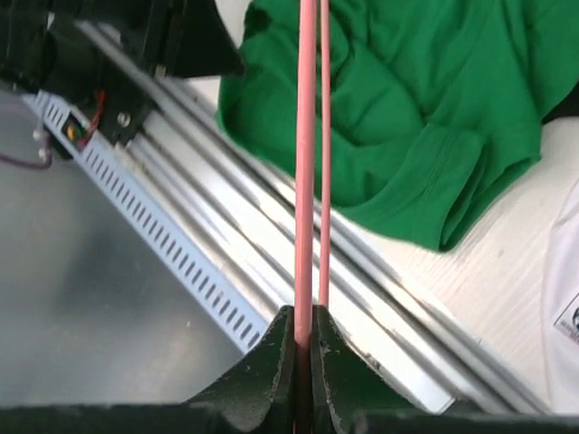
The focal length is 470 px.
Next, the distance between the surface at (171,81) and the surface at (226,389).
~0.48 m.
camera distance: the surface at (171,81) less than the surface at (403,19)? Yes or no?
No.
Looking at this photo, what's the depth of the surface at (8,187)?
~0.63 m.
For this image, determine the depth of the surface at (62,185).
~0.57 m.
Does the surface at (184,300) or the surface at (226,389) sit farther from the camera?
The surface at (184,300).
